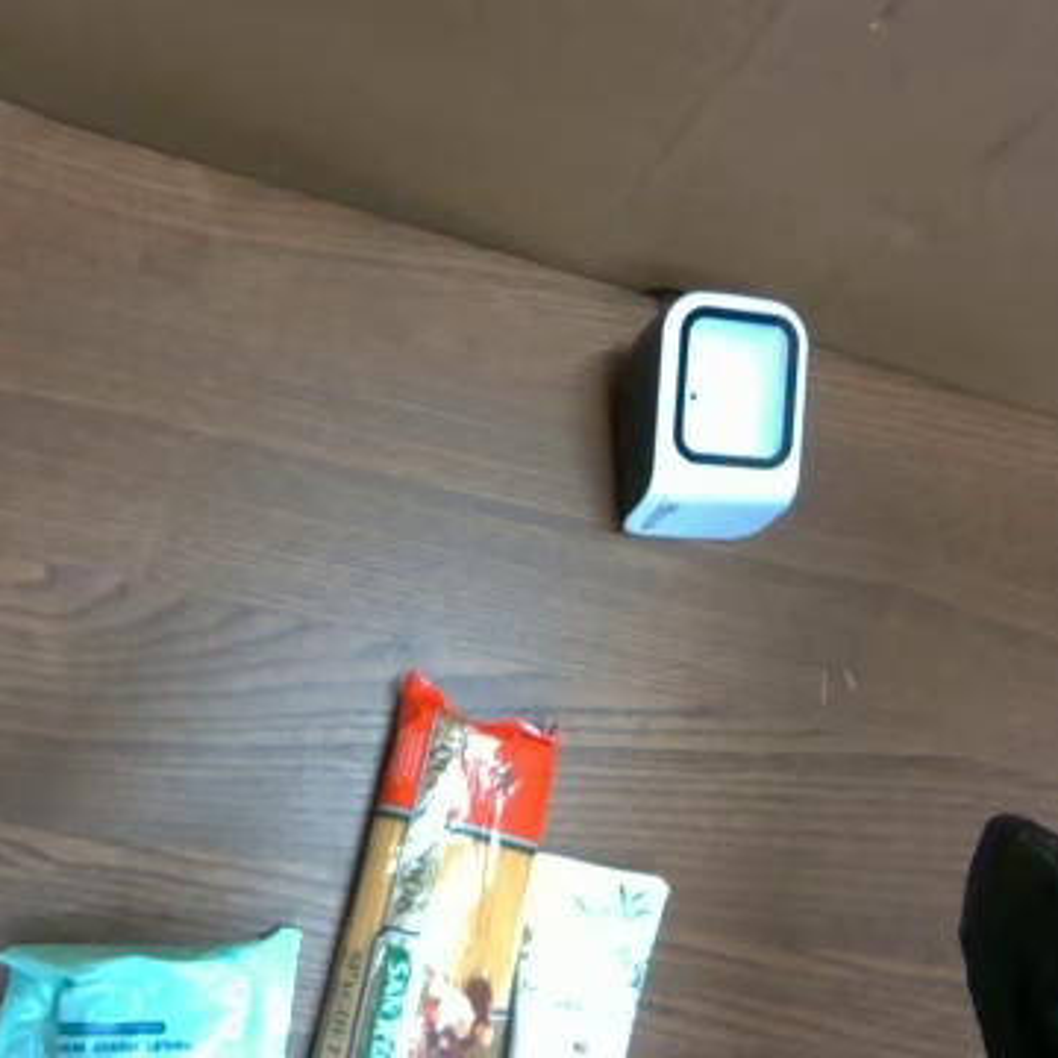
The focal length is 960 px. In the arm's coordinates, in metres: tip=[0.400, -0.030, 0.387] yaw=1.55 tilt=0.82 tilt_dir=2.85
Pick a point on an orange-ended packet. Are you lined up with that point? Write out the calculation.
Orange-ended packet: at (433, 924)
Going straight down, the gripper lands at: (214, 853)
Error right in the image ≈ 0.100 m
Error up in the image ≈ -0.030 m
Image right, in the arm's axes = (cos(yaw), sin(yaw)) = (cos(1.55), sin(1.55)) = (0.021, 1.000)
Image up, in the arm's axes = (-sin(yaw), cos(yaw)) = (-1.000, 0.021)
Move = error right × image right + error up × image up = 0.100 × (0.021, 1.000) + (-0.030) × (-1.000, 0.021) = (0.032, 0.099) m
Target = tip + move = (0.400, -0.030) + (0.032, 0.099) = (0.432, 0.069) m
Length of the move = √(0.032² + 0.099²) = 0.104 m
Lined up (within 0.02 m)? 0.104 ≥ 0.02, so no
